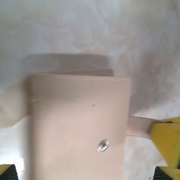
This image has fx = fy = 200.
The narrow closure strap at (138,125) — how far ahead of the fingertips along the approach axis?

90 mm.

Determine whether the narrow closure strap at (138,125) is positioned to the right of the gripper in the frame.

Yes.

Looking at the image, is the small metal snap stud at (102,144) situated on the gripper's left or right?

Right.

